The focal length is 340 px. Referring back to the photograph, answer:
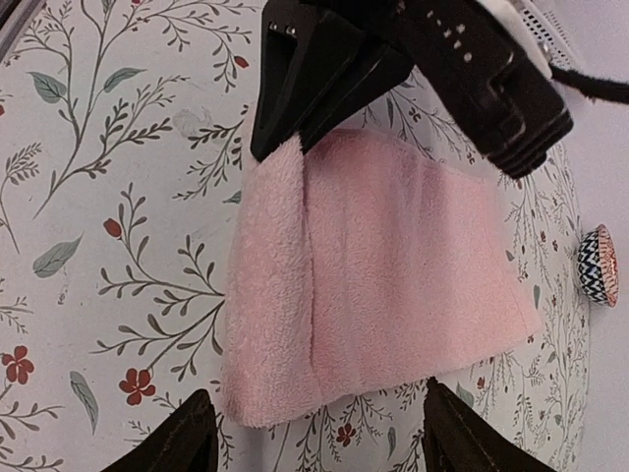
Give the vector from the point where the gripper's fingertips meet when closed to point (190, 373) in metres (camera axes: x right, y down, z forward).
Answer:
(-0.064, 0.017, 0.055)

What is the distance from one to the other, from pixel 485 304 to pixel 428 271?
68 millimetres

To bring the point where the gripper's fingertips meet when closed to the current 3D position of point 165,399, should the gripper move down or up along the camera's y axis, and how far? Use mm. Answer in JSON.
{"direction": "down", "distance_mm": 29}

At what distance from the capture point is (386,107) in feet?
0.82

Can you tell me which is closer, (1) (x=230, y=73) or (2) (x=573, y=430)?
(1) (x=230, y=73)

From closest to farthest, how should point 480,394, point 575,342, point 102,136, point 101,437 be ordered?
point 101,437 < point 102,136 < point 480,394 < point 575,342

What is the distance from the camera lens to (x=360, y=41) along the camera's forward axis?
0.373 ft

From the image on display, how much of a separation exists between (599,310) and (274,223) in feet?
1.75

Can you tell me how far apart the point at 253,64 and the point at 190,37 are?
0.05 metres

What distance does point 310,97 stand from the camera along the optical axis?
13.1cm

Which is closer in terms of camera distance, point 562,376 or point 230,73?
point 230,73

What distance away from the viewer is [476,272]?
0.25 metres

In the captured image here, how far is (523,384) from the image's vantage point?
0.897 feet

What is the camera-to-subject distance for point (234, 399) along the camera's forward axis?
12.1 cm

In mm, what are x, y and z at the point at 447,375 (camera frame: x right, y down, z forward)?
(100, 107, 225)

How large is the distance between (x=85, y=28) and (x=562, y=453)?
0.67 meters

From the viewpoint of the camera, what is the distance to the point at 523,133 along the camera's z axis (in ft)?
0.21

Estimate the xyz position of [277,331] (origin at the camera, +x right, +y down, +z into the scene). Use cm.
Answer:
(-1.5, 3.9, 13.0)

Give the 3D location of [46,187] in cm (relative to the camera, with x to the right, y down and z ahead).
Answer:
(-13.6, -2.3, 13.0)

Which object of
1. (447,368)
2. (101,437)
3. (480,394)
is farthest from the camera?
(480,394)

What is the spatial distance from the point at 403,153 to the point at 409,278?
0.300 ft

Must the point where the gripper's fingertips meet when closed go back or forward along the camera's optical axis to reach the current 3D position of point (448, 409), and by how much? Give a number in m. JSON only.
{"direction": "back", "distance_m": 0.019}

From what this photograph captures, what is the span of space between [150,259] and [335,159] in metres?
0.12

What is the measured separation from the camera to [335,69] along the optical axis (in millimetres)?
122

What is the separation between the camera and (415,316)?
208 mm

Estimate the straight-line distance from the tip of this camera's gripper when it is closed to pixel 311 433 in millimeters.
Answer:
98

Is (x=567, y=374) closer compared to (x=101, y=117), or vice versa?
(x=101, y=117)
